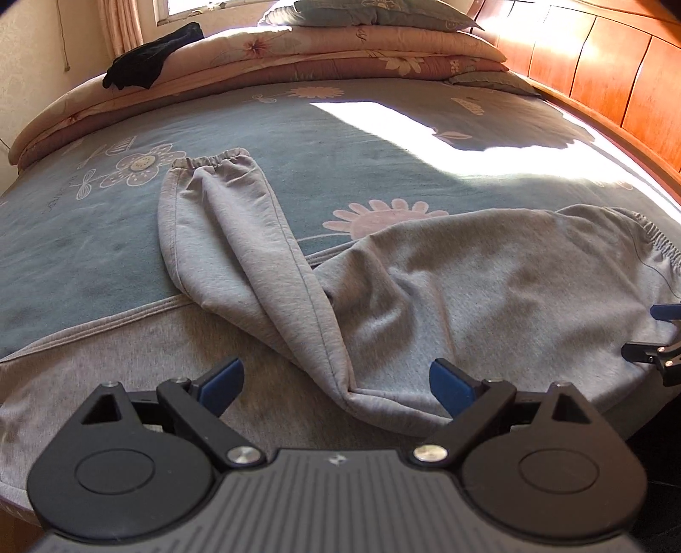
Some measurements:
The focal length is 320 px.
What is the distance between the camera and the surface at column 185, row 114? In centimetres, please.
Looks like 66.8 centimetres.
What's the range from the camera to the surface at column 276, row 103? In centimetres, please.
Depth: 65.8 centimetres.
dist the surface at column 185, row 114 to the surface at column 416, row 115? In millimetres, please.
About 575 millimetres, straight-line.
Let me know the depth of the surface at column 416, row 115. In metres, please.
Roughly 0.586 metres from the viewpoint.
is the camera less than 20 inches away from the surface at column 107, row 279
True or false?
True.
